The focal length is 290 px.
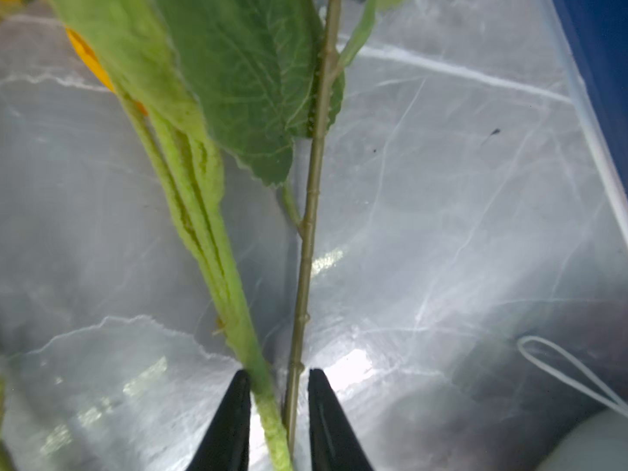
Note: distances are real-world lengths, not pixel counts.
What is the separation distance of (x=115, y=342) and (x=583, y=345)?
185mm

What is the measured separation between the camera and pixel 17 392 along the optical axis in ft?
0.291

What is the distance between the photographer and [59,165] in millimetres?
82

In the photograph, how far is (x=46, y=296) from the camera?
0.087m

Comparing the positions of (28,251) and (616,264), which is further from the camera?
(616,264)

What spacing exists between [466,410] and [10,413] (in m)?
0.168

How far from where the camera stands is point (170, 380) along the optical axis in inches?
3.97

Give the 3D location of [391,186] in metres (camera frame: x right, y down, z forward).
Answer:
(0.028, -0.017, 0.111)

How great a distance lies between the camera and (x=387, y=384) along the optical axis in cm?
12.2

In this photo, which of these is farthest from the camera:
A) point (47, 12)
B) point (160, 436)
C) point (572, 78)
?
point (572, 78)

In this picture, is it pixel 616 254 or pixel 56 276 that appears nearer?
pixel 56 276

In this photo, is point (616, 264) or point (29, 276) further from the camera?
point (616, 264)

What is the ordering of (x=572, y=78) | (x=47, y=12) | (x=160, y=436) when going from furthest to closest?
(x=572, y=78)
(x=160, y=436)
(x=47, y=12)

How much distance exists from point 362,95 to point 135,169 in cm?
8.1

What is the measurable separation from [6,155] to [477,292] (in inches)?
6.75

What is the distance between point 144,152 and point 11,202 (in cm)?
4.3

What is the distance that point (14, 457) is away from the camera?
0.091 meters

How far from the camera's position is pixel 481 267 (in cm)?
12.5

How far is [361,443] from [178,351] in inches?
3.12

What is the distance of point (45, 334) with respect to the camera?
0.088m

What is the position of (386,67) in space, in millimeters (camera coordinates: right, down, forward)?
(25, -56, 105)

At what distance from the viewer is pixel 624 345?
0.145m

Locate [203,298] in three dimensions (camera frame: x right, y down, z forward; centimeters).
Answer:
(-3.9, 2.1, 10.0)
